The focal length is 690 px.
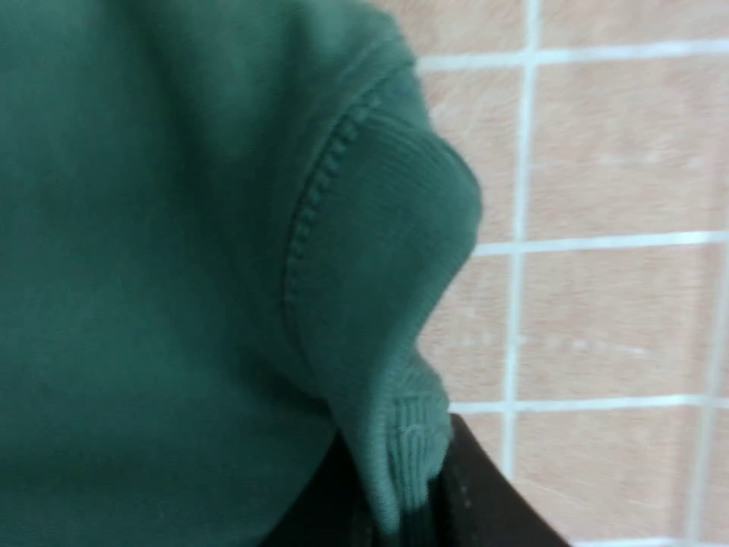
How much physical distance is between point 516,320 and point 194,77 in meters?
0.09

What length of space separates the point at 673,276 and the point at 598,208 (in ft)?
0.09

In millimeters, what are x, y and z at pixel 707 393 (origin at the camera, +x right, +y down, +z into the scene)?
(87, 30, 172)

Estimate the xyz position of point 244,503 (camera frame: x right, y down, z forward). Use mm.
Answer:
(-30, 56, 169)

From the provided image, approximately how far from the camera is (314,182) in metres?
0.13

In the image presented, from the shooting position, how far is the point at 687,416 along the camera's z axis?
6.86 inches

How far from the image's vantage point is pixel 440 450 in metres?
0.10

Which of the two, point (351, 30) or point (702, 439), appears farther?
point (702, 439)

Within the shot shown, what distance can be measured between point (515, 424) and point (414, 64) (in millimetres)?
91

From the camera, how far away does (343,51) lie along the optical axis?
14.1 centimetres

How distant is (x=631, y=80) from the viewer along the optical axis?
0.496 feet

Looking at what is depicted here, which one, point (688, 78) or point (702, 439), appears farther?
point (702, 439)

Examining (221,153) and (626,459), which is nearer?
(221,153)

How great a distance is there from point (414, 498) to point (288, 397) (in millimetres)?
74

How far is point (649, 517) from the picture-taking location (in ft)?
0.60

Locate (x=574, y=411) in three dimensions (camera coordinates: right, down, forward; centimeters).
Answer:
(5.3, 3.5, 17.3)

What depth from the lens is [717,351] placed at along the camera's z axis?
0.556 ft

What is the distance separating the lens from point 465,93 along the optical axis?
15.2cm

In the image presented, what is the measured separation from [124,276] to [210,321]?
0.071ft

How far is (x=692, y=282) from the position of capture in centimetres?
16.4

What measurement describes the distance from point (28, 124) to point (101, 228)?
0.03m
